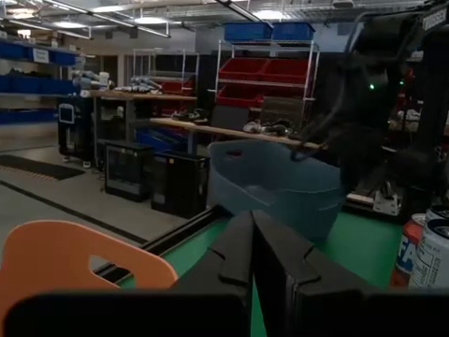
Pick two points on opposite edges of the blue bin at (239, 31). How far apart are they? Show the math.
Actual size ~ 55.2 cm
Edges: (224, 31), (271, 31)
Size in pixels = 271 - 224 = 47 px
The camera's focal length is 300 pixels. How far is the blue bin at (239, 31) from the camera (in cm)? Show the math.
Distance = focal length * actual size / size in pixels = 300 * 55.2 / 47 = 352.3 cm
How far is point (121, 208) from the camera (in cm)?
276.2
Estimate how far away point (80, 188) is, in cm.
313.5
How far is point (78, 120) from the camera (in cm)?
362.6
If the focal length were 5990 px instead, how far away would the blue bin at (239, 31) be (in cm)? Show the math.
Distance = focal length * actual size / size in pixels = 5990 * 55.2 / 47 = 7035.1 cm
